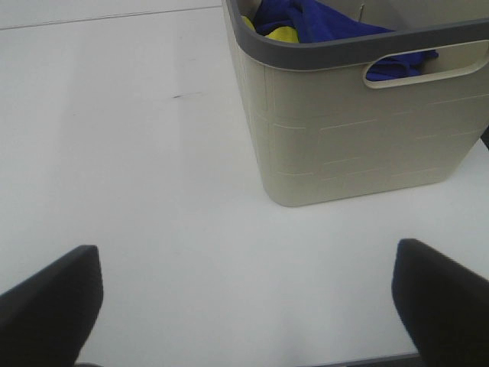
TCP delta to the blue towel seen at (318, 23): 4 inches right, 3 inches up and 16 inches forward
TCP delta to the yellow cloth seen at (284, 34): 2 inches right, 2 inches up and 17 inches forward
